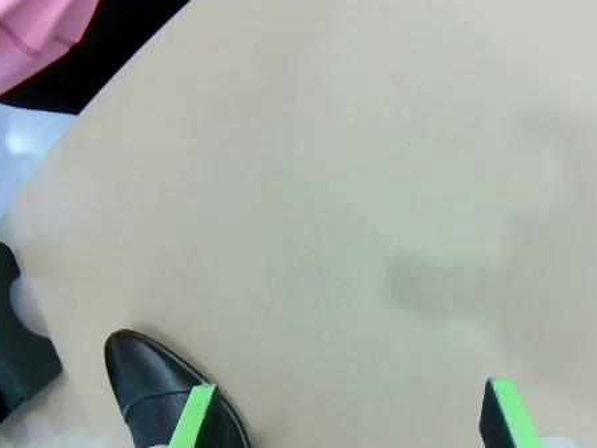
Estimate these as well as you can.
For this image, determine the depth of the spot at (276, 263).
Maybe 14.0 inches.
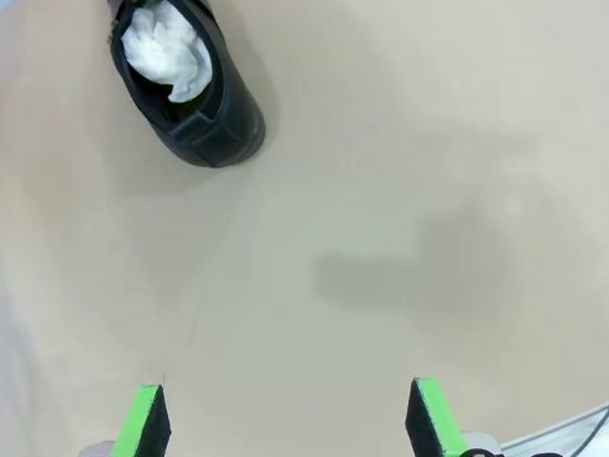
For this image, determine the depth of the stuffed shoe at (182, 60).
Maybe 11.7 inches.
